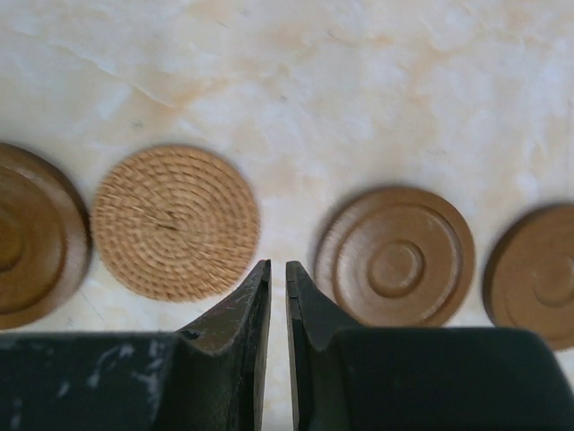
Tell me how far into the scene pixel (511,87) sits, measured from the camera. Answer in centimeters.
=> Approximately 22.4 cm
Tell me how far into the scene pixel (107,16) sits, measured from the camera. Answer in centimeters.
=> Approximately 19.0 cm
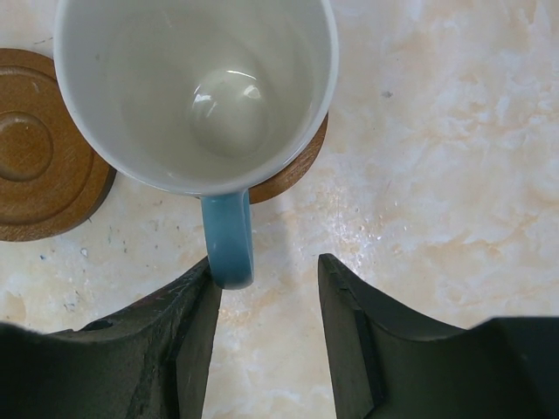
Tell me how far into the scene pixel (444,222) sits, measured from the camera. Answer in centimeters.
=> Approximately 21.6 cm
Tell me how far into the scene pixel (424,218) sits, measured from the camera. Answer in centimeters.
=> Approximately 21.6 cm
